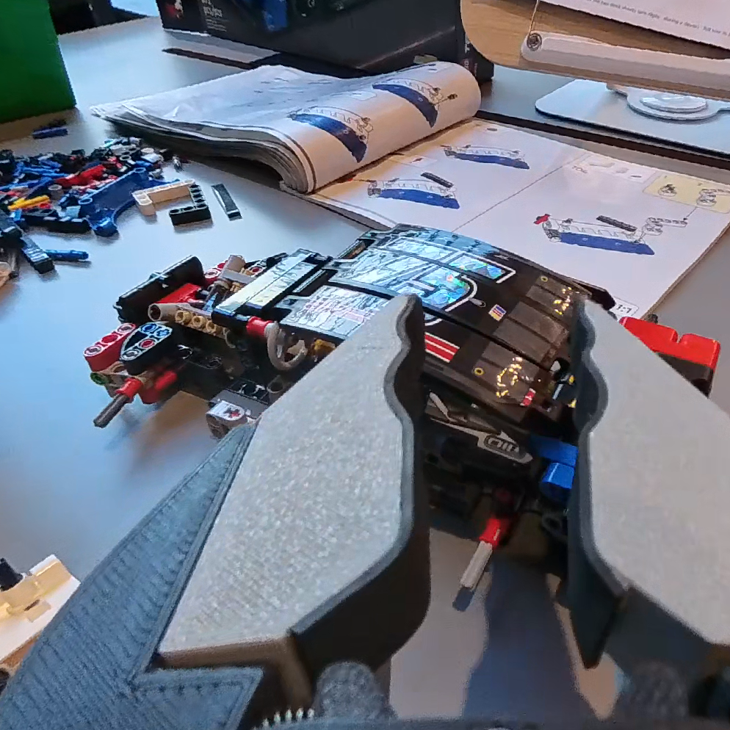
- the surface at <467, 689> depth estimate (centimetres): 16.8
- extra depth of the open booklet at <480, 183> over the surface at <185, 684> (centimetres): 34.2
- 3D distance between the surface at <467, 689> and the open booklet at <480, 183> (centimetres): 33.0
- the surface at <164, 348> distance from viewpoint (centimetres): 27.1
